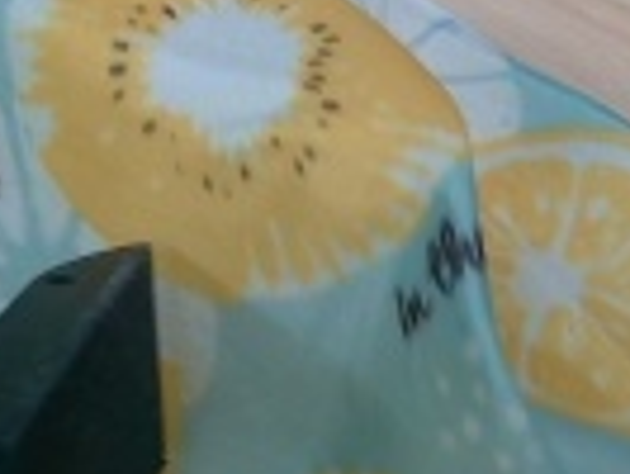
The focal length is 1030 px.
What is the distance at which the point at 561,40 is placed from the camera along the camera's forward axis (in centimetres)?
28.7

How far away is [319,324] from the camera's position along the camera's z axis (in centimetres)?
12.8

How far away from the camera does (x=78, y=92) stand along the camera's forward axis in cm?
14.5

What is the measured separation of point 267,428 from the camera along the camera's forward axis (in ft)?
0.429

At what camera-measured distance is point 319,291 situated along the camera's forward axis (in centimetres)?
12.8

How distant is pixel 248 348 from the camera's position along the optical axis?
132 mm
